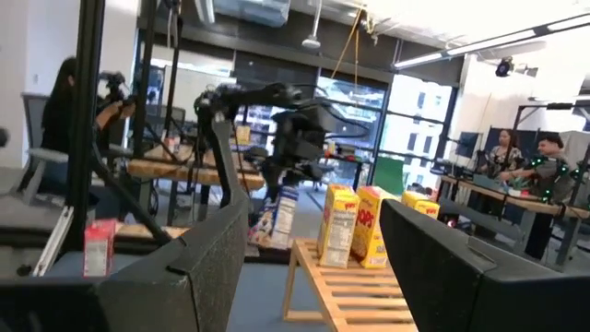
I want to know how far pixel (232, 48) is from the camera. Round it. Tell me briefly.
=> Depth: 4.3 metres.
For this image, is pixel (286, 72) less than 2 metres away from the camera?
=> No.
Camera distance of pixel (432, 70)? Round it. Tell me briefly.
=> Approximately 4.7 metres.
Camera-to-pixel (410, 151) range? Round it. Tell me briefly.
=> Roughly 4.9 metres.
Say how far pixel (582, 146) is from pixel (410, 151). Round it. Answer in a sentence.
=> The distance is about 2.1 metres.
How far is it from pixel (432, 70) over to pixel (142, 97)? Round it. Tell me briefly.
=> Around 4.4 metres.
